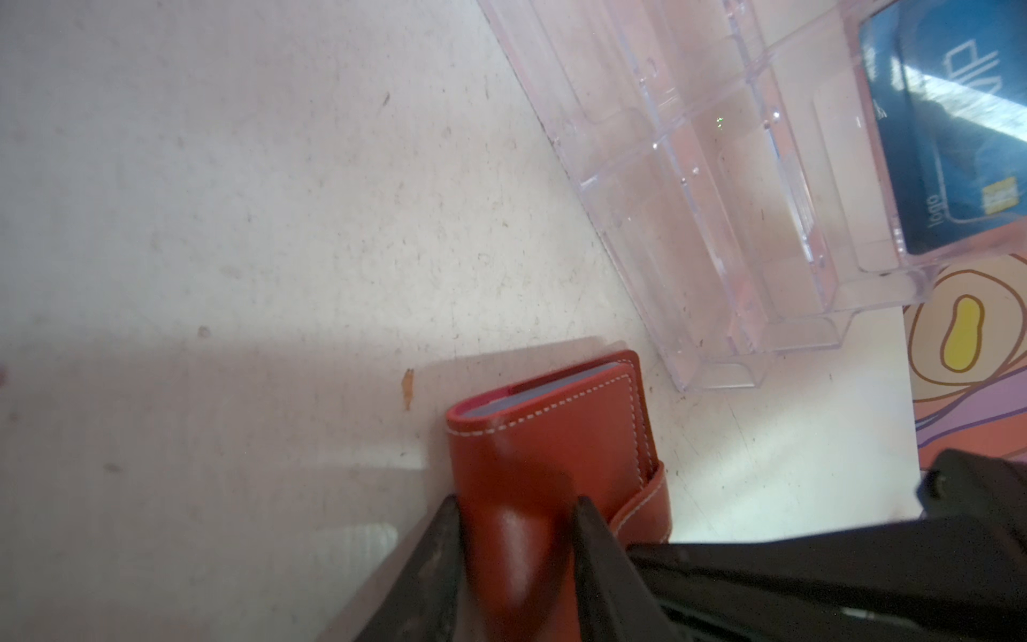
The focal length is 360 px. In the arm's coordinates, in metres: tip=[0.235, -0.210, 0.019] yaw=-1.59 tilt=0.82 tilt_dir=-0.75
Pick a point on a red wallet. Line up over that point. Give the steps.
Red wallet: pixel (550, 434)
Where the gripper would land: (514, 522)
Error right in the image: about 0.006 m
Error up in the image: about 0.021 m
Image right, in the arm's axes = (cos(yaw), sin(yaw)) = (cos(-1.59), sin(-1.59)) = (-0.019, -1.000)
Image up, in the arm's axes = (-sin(yaw), cos(yaw)) = (1.000, -0.019)
Move = error right * image right + error up * image up = 0.006 * (-0.019, -1.000) + 0.021 * (1.000, -0.019) = (0.021, -0.006) m
Goal = tip + move = (0.235, -0.210) + (0.021, -0.006) = (0.256, -0.216) m
Distance to move = sqrt(0.021^2 + (-0.006)^2) = 0.022 m
Lined up already (within 0.02 m)? 0.022 >= 0.02, so no
